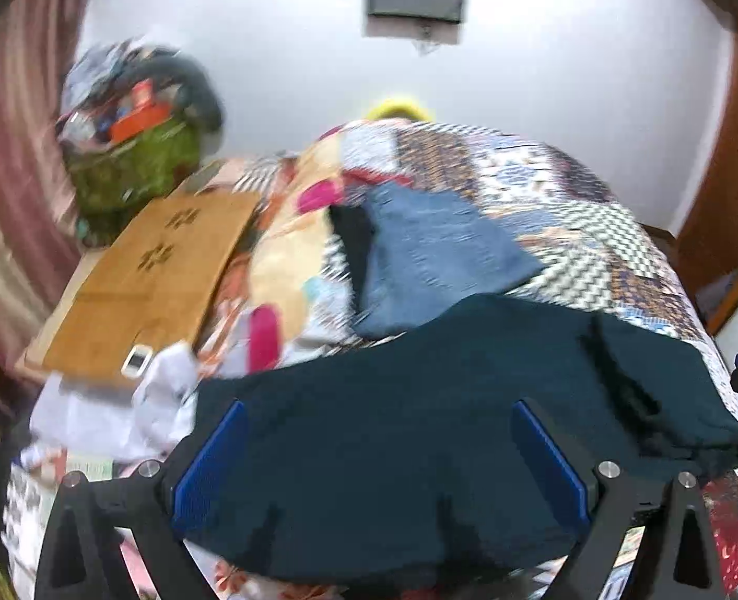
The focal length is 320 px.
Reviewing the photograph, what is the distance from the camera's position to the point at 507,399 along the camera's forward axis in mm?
227

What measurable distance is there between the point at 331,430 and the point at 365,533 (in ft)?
0.298

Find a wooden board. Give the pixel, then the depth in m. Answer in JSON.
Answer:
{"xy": [148, 283], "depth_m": 0.457}

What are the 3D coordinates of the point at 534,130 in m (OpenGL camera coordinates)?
(0.825, 0.866, -1.299)

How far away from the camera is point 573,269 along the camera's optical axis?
14.65 inches

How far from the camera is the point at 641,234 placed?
48.9cm

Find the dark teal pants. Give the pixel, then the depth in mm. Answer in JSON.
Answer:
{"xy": [461, 424], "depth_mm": 220}

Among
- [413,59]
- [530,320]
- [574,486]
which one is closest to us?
[574,486]

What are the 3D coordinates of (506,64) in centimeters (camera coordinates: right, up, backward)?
(61.7, 108.8, -107.5)

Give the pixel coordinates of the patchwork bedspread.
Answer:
[608,235]

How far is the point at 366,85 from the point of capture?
121.1cm

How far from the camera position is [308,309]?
386 mm

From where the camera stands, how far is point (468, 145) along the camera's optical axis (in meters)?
0.694

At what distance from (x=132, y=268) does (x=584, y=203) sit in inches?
36.41

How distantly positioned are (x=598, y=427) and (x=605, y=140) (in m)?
1.838

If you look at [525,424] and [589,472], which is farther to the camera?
[525,424]

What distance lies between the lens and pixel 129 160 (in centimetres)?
94.8

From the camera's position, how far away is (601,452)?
0.170 meters

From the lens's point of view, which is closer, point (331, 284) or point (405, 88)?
point (331, 284)

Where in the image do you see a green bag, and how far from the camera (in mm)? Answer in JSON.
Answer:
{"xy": [132, 168], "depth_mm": 978}

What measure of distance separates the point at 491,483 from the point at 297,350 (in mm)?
244
